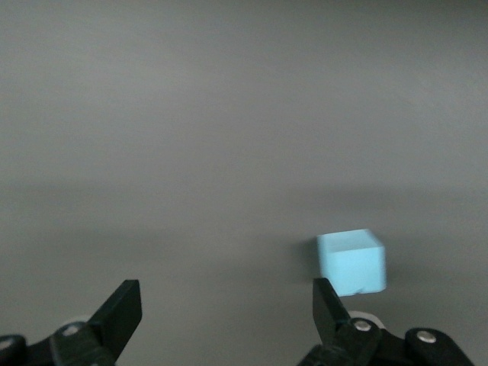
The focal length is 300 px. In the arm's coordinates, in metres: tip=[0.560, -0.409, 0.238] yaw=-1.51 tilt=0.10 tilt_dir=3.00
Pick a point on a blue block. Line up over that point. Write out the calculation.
Blue block: at (351, 255)
Where the gripper would land: (242, 199)
Offset right in the picture ≈ 0.133 m
Offset up in the picture ≈ -0.059 m
Picture right, in the arm's axes = (cos(yaw), sin(yaw)) = (cos(-1.51), sin(-1.51)) = (0.061, -0.998)
Picture up, in the arm's axes = (-sin(yaw), cos(yaw)) = (0.998, 0.061)
Move = offset right × picture right + offset up × picture up = 0.133 × (0.061, -0.998) + (-0.059) × (0.998, 0.061) = (-0.051, -0.136) m
Target = tip + move = (0.560, -0.409) + (-0.051, -0.136) = (0.509, -0.545) m
Distance to move = √((-0.051)² + (-0.136)²) = 0.145 m
Lined up before the move (within 0.02 m)? 0.145 ≥ 0.02, so no
